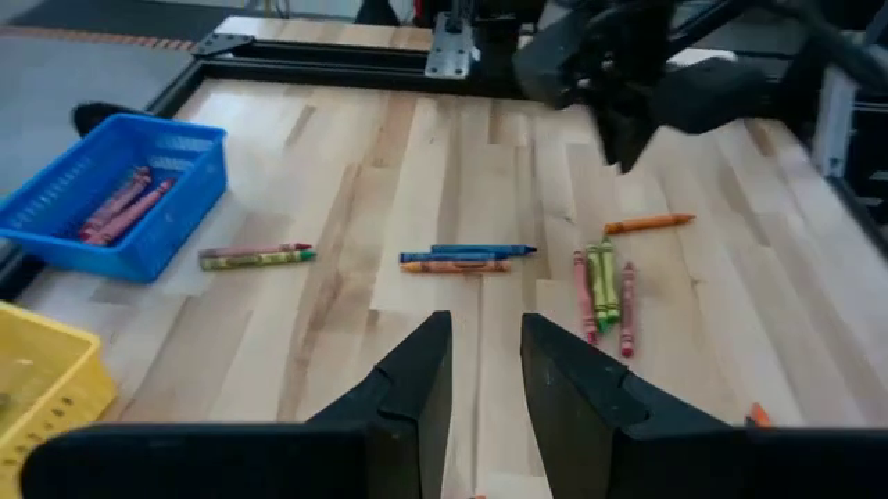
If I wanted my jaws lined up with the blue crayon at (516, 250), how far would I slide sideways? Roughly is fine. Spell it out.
Five centimetres right.
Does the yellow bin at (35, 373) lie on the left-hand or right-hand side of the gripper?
Left.
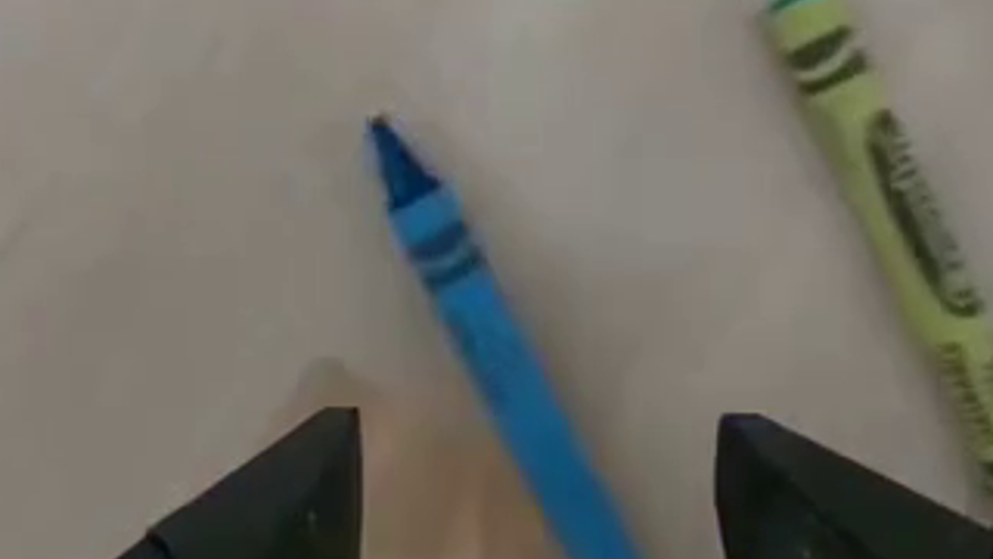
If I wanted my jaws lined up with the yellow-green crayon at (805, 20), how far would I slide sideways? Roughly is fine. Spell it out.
Three centimetres right.
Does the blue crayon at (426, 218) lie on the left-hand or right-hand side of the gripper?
Left.
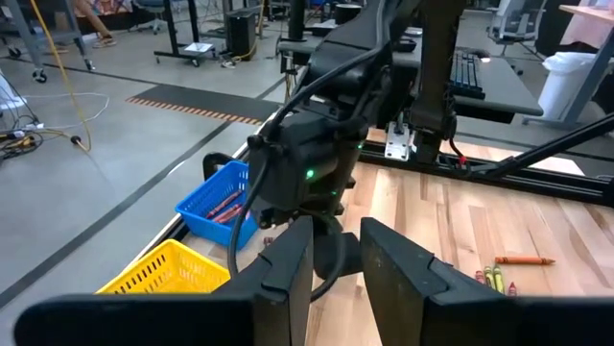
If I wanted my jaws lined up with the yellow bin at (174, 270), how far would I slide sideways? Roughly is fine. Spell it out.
Nineteen centimetres left.
